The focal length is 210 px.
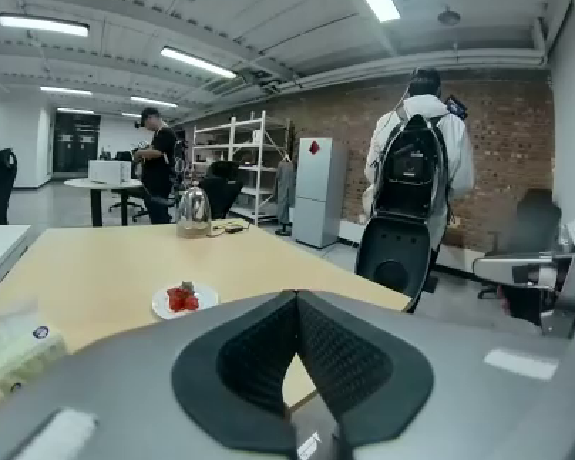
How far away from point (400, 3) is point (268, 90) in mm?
2659

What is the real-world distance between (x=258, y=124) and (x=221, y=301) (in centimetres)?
358.3

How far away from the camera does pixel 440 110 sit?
72.3 cm

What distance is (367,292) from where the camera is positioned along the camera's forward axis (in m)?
0.603

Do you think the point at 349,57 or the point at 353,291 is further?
the point at 349,57

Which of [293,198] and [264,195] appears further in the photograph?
[264,195]

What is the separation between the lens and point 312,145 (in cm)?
267.1

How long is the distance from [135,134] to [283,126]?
4336 mm

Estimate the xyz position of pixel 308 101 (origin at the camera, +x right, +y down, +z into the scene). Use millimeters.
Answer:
(355, -2193, 3249)

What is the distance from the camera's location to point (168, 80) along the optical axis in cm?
326.7

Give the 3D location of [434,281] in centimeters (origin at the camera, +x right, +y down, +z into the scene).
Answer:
(160.8, 62.1, 211.7)

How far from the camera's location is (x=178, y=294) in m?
0.459

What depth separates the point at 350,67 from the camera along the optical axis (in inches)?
87.35

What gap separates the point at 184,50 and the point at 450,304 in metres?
4.802

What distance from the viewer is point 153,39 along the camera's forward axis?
206.0 centimetres

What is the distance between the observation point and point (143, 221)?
326.6cm

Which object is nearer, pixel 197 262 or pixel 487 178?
pixel 197 262

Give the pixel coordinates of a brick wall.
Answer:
(503, 134)
